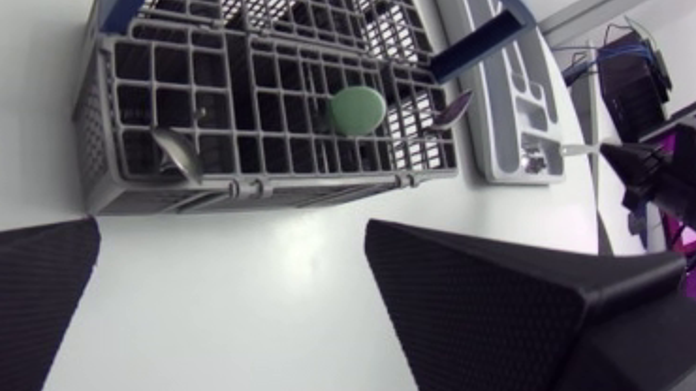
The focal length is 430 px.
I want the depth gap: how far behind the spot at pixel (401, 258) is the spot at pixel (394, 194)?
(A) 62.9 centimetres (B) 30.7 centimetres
B
